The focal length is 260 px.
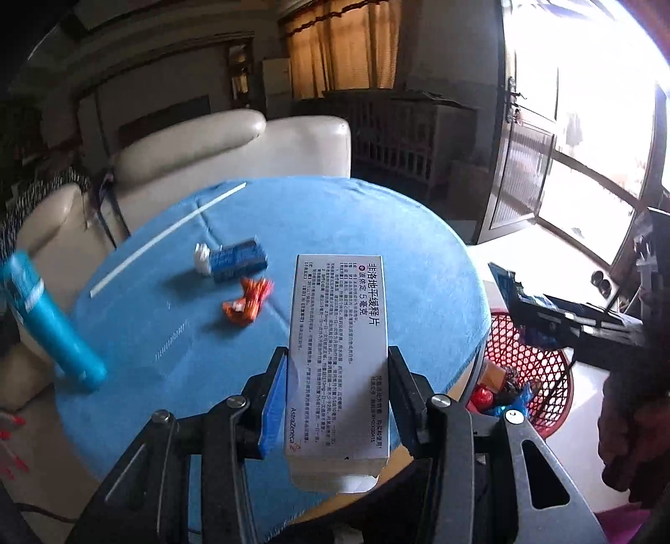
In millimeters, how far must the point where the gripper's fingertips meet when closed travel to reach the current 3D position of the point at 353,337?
25

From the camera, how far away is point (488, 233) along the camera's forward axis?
1.475m

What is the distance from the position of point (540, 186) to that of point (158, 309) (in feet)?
7.938

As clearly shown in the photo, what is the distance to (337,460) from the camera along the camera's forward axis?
8.5cm

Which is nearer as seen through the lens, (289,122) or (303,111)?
(289,122)

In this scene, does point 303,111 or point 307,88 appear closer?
point 307,88

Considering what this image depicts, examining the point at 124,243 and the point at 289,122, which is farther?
the point at 289,122

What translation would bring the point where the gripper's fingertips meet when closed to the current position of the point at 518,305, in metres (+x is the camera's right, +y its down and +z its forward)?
(0.129, -0.022, 0.016)

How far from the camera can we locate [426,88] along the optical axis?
6.203 feet

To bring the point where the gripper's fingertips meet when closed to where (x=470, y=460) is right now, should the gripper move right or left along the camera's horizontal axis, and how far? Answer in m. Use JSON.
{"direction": "right", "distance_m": 0.036}

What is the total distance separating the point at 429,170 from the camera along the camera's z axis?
176.2 cm

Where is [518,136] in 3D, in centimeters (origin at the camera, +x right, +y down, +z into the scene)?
(110.1, -90.7, 103.9)

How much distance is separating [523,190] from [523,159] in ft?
0.917

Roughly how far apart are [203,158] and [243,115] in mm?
193

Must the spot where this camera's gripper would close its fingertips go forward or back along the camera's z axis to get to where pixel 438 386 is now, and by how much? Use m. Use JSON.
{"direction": "forward", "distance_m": 0.116}

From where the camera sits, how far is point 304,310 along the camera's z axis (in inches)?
4.62

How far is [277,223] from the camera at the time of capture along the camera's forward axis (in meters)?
0.524

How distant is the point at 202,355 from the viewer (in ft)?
0.941

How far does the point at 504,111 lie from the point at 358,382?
5.095 feet

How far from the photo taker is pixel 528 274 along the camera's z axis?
4.193 ft

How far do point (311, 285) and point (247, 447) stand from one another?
0.079 meters

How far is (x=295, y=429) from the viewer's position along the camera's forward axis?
91mm

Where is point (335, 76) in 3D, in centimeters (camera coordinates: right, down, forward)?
(1.3, -290.4, 265.1)

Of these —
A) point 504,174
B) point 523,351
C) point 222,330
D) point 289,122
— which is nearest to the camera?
point 222,330

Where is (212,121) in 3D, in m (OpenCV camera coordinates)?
(-0.384, -0.520, 0.614)

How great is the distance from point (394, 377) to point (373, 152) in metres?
2.474

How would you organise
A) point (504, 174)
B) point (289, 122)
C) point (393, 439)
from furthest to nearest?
1. point (504, 174)
2. point (289, 122)
3. point (393, 439)
